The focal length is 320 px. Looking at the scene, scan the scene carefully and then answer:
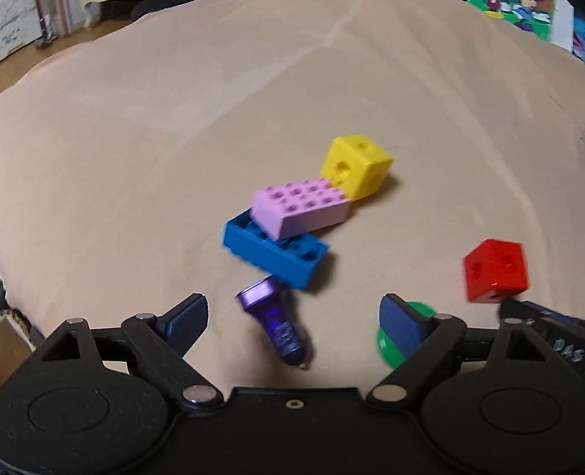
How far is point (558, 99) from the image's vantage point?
386mm

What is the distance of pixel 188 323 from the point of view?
112mm

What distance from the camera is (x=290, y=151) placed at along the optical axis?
0.28 meters

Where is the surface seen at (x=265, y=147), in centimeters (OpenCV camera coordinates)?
(-2.4, -8.0, 27.8)

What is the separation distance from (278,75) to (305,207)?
0.24 m

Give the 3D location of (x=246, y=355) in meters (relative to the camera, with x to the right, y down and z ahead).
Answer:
(-0.028, 0.073, 0.189)

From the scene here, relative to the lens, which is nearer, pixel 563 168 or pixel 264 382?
pixel 264 382

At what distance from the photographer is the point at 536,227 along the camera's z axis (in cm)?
24.3

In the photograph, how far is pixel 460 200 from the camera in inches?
9.93

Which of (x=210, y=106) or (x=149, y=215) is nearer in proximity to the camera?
(x=149, y=215)

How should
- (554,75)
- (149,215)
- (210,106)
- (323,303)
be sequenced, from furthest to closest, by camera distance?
(554,75) → (210,106) → (149,215) → (323,303)

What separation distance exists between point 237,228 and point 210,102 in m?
0.20

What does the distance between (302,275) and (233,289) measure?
0.167ft

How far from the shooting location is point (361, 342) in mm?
191

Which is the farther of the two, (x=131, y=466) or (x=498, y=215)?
(x=498, y=215)

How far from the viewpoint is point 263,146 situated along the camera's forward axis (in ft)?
0.92

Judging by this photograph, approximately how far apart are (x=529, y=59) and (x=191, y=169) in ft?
1.97

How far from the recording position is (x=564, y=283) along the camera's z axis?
0.21m

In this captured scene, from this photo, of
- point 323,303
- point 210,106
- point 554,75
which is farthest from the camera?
point 554,75

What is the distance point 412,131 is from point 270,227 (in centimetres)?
19.8

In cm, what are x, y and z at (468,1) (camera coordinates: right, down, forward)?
(44.5, -59.4, 55.7)

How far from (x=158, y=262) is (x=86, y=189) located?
12.0 centimetres

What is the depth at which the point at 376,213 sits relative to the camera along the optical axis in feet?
0.78
